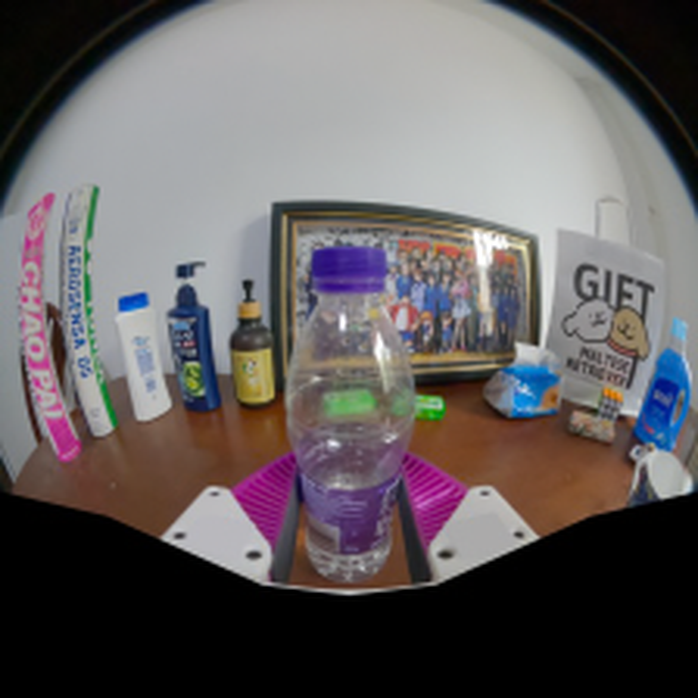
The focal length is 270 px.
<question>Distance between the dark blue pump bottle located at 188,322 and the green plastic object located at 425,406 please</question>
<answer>0.379m</answer>
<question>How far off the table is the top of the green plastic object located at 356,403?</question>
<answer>0.179m</answer>
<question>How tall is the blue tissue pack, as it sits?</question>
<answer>0.079m</answer>
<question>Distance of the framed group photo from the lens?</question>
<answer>0.515m</answer>
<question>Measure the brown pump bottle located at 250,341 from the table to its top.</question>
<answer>0.159m</answer>
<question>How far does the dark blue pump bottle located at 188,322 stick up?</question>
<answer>0.187m</answer>
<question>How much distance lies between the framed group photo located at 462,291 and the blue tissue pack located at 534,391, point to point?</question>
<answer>0.246m</answer>
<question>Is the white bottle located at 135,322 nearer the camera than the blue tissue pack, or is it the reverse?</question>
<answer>the white bottle</answer>
